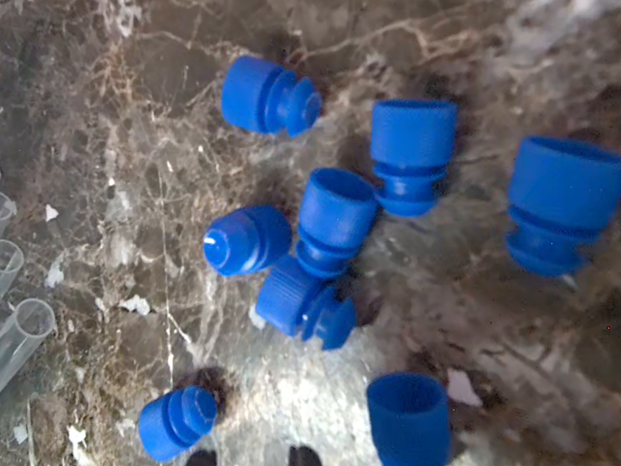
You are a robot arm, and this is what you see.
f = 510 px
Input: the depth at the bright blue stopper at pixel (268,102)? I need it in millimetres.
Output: 112 millimetres
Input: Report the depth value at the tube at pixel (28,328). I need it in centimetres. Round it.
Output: 21 centimetres
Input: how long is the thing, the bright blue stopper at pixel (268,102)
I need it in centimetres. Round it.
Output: 2 centimetres
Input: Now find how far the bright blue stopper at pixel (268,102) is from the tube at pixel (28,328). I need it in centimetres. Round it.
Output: 15 centimetres
